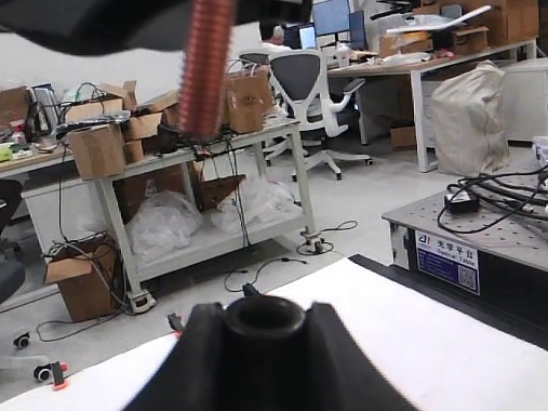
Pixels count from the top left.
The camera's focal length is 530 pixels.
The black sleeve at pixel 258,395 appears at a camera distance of 10.5 cm.
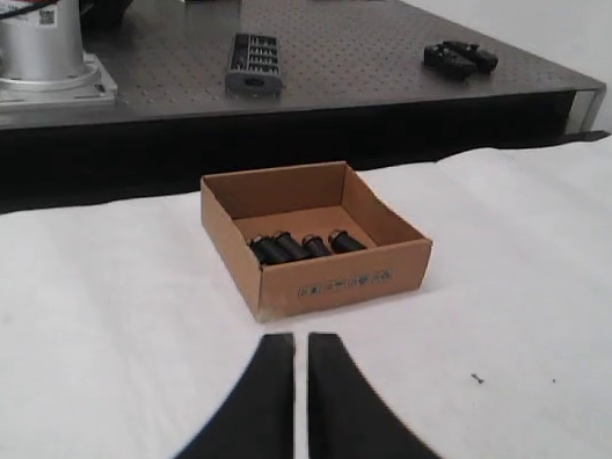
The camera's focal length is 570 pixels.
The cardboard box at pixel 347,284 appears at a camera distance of 45.0 cm.
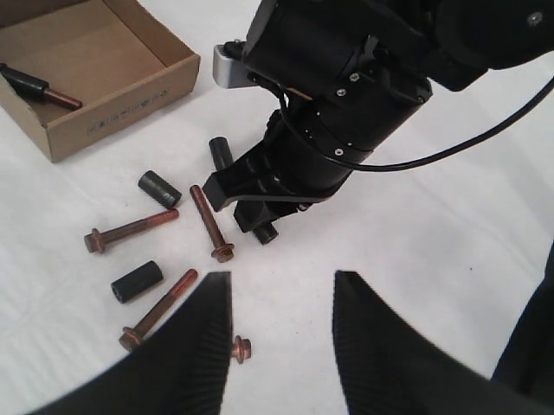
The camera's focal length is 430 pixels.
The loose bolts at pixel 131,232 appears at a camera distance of 33.7 cm.
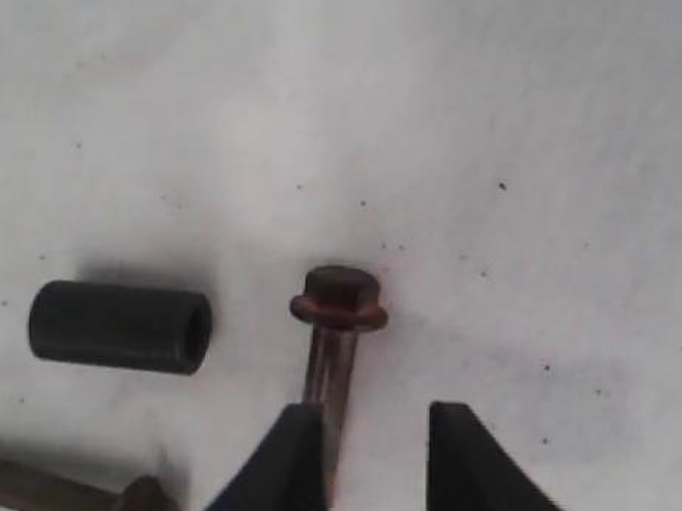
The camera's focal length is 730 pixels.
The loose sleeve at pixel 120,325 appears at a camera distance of 15.3 cm.
